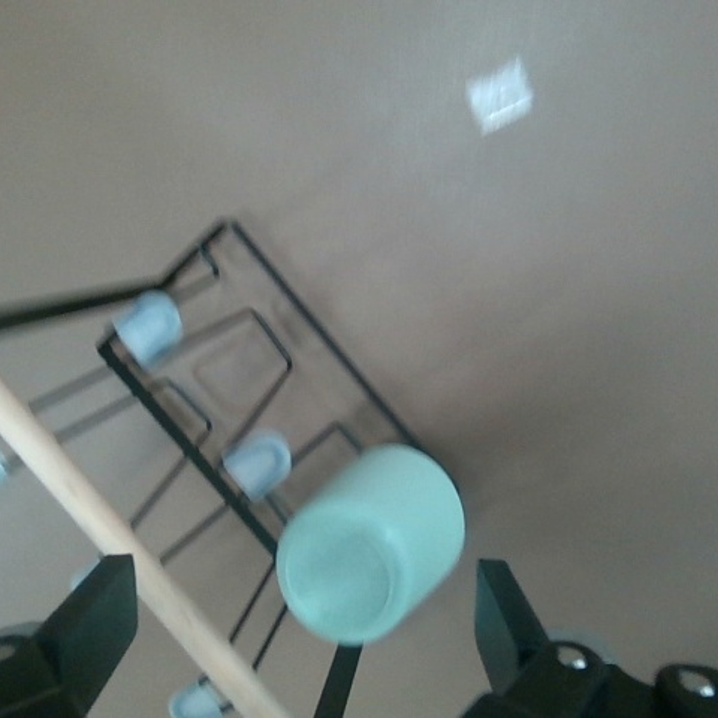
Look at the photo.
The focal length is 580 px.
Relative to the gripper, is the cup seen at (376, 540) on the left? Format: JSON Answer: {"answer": false}
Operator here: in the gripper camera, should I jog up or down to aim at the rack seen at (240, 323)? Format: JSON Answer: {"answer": "up"}
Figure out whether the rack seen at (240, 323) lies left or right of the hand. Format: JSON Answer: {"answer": "left"}
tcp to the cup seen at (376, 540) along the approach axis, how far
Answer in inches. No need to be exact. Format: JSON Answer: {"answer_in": 3}
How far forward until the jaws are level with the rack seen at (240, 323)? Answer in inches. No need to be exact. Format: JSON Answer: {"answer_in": 9}
